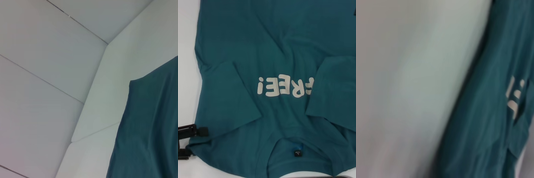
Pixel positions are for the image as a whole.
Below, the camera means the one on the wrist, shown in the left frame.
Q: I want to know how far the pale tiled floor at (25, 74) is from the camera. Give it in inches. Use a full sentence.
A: Measured from the camera, the pale tiled floor at (25, 74) is 39.6 inches away.
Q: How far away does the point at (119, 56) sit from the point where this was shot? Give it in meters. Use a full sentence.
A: The depth of the point at (119, 56) is 1.030 meters.
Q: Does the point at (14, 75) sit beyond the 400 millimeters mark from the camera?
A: Yep.
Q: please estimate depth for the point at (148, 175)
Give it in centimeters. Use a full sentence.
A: From the lens, the point at (148, 175) is about 46.2 centimeters away.
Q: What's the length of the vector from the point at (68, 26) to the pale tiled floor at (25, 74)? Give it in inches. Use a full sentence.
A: The direct distance between the point at (68, 26) and the pale tiled floor at (25, 74) works out to 13.6 inches.
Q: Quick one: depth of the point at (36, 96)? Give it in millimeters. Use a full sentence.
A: Seen from the camera, the point at (36, 96) lies at a depth of 1001 millimeters.
